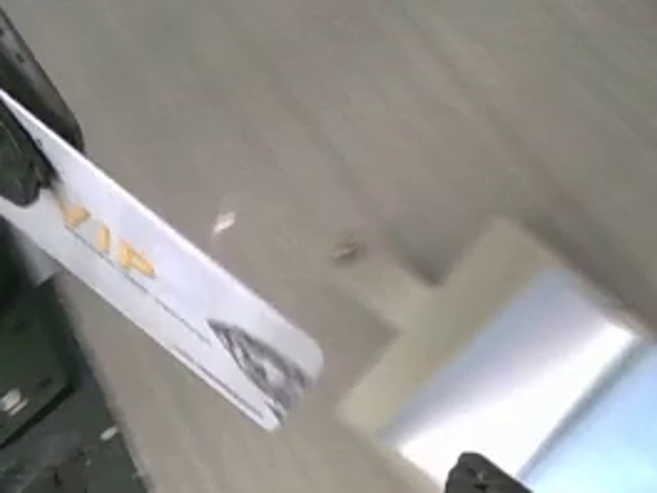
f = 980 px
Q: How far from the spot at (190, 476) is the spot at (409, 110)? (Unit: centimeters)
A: 19.5
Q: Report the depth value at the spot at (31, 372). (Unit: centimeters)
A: 50.7
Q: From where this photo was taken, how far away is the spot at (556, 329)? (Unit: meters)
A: 0.371
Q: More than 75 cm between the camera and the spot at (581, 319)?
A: nope
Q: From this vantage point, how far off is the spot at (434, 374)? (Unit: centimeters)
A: 38.5
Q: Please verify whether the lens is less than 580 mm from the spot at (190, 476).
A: yep
